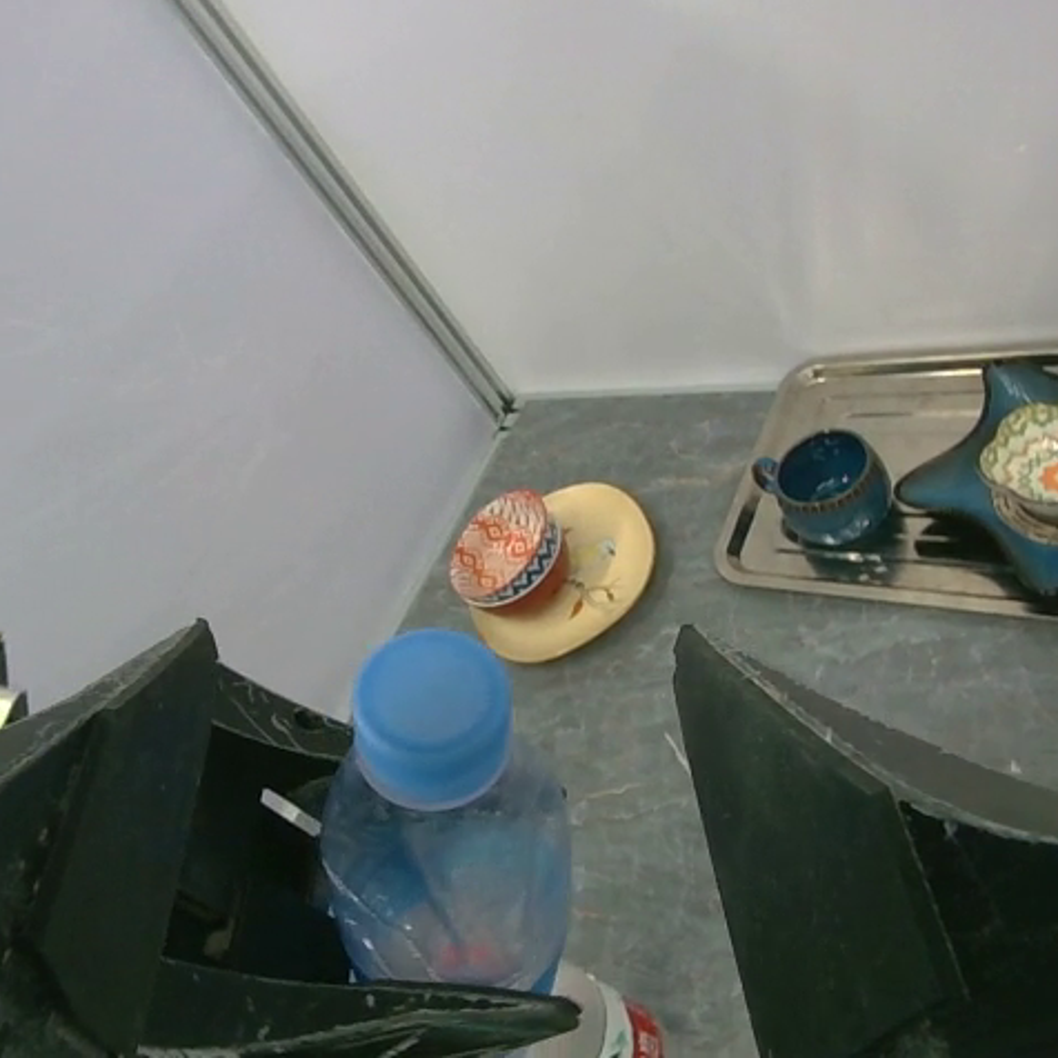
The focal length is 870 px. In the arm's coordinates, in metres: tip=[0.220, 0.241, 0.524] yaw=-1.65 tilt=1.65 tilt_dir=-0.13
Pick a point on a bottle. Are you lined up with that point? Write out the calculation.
Bottle: pixel (447, 812)
Spot straight below the gripper: below the image
Error right in the image ≈ -0.037 m
Error up in the image ≈ 0.005 m
Image right, in the arm's axes = (cos(yaw), sin(yaw)) = (cos(-1.65), sin(-1.65)) = (-0.079, -0.997)
Image up, in the arm's axes = (-sin(yaw), cos(yaw)) = (0.997, -0.079)
Move = error right × image right + error up × image up = -0.037 × (-0.079, -0.997) + 0.005 × (0.997, -0.079) = (0.008, 0.036) m
New position = tip + move = (0.220, 0.241) + (0.008, 0.036) = (0.228, 0.277) m
Length of the move = √(0.008² + 0.036²) = 0.037 m
Lined up (within 0.02 m)? 0.037 ≥ 0.02, so no
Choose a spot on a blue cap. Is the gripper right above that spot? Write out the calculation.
Blue cap: pixel (432, 714)
Spot straight below the gripper: below the image
Error right in the image ≈ -0.020 m
Error up in the image ≈ 0.007 m
Image right, in the arm's axes = (cos(yaw), sin(yaw)) = (cos(-1.65), sin(-1.65)) = (-0.079, -0.997)
Image up, in the arm's axes = (-sin(yaw), cos(yaw)) = (0.997, -0.079)
Move = error right × image right + error up × image up = -0.020 × (-0.079, -0.997) + 0.007 × (0.997, -0.079) = (0.009, 0.019) m
New position = tip + move = (0.220, 0.241) + (0.009, 0.019) = (0.229, 0.260) m
Length of the move = √(0.009² + 0.019²) = 0.021 m
Lined up (within 0.02 m)? 0.021 ≥ 0.02, so no
